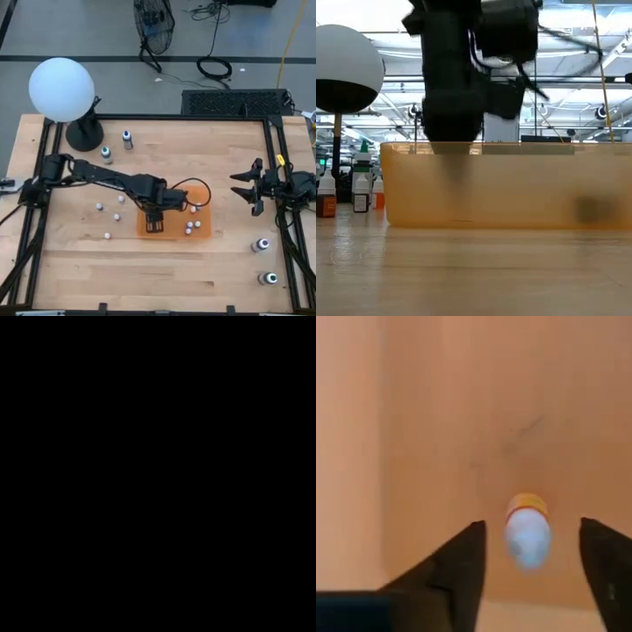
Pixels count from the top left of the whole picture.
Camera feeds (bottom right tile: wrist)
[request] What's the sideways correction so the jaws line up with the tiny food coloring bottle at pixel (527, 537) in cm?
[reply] left by 0.2 cm
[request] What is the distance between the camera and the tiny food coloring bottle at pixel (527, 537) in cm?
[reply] roughly 9.8 cm
